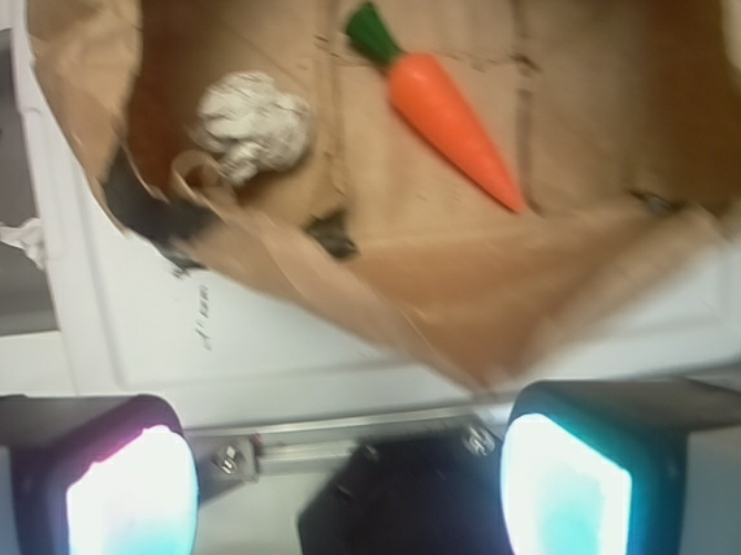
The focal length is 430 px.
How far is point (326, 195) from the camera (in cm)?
22.5
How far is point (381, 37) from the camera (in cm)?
21.1
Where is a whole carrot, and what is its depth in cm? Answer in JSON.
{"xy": [450, 111], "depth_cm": 20.8}
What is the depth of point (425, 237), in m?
0.222
